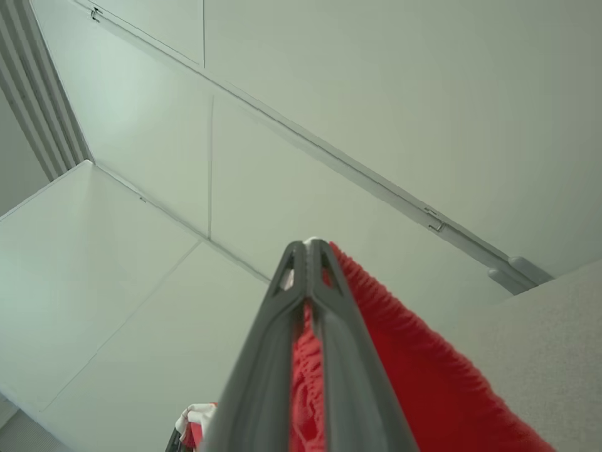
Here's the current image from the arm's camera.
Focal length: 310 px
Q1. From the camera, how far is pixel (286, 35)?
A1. 59.0cm

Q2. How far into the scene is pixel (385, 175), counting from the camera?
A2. 73.8cm

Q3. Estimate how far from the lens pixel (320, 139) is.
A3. 72.4cm

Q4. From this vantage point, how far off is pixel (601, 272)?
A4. 34.3cm

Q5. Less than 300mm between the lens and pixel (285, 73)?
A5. Nope

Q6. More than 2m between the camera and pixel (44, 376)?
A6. Nope

